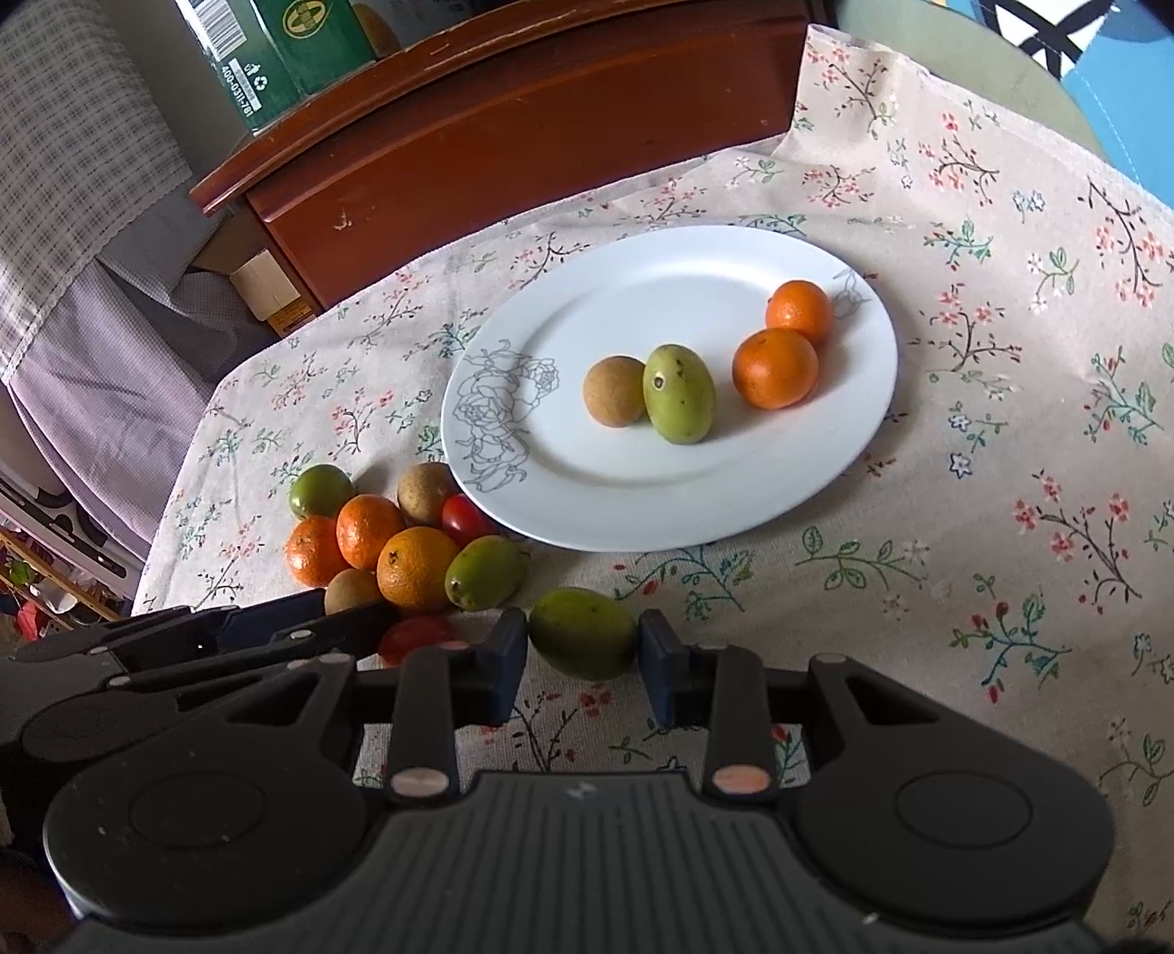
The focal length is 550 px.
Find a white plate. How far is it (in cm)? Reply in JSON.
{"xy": [552, 475], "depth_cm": 21.6}
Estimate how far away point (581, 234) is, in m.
0.326
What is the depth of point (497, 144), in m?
0.322
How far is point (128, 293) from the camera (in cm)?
41.0
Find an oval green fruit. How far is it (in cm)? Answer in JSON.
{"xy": [486, 571], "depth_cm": 18.7}
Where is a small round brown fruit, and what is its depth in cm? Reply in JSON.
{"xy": [613, 385], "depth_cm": 20.8}
